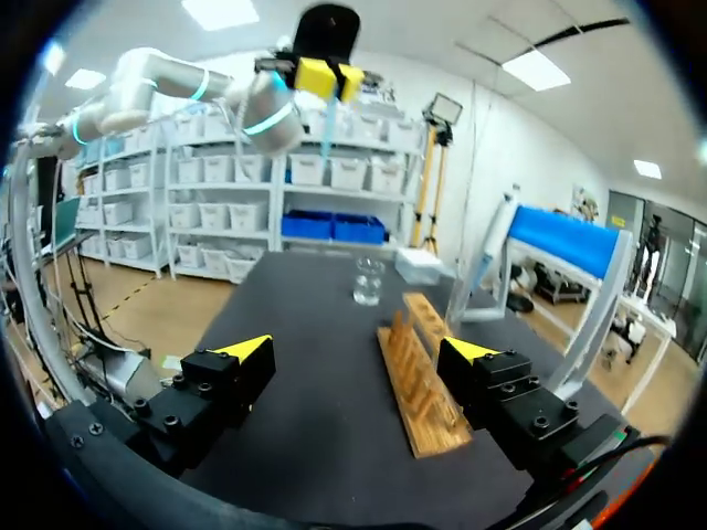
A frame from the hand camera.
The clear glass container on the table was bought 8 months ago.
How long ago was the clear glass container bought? 8 months ago
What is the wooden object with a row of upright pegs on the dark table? It is a wooden rack, like those used for test tubes.
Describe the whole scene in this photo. A black gripper with yellow-tipped jaws reaches over a dark tabletop that holds a wooden rack and clear glassware. Another robot arm with glowing light-blue rings is at the upper left. Behind the table, white shelves filled with storage bins line the wall of a bright room.
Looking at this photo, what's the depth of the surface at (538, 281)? It's about 8.4 ft away.
